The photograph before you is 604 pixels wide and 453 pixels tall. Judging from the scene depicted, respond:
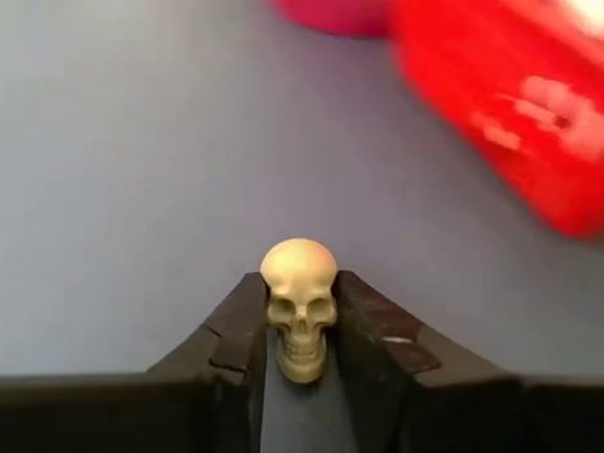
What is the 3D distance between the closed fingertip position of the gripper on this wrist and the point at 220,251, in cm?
3.5

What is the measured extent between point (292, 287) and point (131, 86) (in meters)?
0.135

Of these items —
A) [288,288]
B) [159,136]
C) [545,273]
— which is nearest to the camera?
[288,288]

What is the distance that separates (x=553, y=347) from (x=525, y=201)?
0.045 meters

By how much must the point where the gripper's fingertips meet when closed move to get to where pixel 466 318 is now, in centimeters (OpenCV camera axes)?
(4.3, 0.6, 0.3)

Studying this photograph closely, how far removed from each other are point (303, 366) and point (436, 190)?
0.235 feet

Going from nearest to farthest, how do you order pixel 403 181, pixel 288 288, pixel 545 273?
pixel 288 288
pixel 545 273
pixel 403 181

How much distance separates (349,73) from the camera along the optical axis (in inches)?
6.66

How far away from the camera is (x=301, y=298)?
3.83 inches

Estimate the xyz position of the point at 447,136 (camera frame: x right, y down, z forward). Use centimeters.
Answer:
(5.0, -3.1, 14.6)

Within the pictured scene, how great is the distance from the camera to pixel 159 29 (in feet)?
0.657

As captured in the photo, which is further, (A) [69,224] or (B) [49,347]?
(A) [69,224]

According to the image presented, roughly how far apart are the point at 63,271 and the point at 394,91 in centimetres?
13.7

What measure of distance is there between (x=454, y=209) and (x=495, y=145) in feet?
0.071

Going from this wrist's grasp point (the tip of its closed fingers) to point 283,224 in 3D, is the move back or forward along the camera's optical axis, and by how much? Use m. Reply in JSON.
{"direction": "forward", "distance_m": 0.023}

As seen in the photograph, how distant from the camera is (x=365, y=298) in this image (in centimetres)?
8.7

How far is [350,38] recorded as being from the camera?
0.593 feet

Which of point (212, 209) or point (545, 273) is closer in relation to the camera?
point (545, 273)

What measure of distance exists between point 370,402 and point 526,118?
0.259 ft

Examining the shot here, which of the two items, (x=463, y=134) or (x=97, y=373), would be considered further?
(x=463, y=134)

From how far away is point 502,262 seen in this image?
120 millimetres

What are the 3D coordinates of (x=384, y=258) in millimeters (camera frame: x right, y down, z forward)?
(24, 10, 123)

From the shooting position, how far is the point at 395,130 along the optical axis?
150 mm

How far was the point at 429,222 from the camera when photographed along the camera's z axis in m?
0.129

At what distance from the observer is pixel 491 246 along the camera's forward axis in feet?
0.404

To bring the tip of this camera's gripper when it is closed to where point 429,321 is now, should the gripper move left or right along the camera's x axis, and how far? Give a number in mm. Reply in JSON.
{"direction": "right", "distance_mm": 33}

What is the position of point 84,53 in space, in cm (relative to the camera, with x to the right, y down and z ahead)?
(-10.9, -8.7, 19.5)
